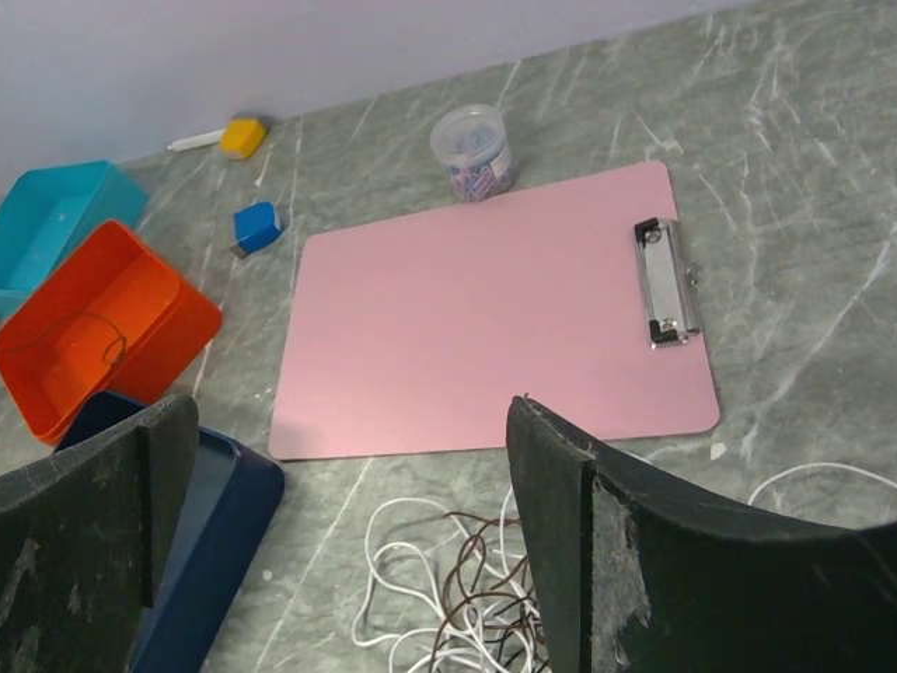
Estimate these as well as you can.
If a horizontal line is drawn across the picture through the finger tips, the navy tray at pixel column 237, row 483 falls below it.
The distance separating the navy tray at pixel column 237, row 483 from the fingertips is 28.5cm.
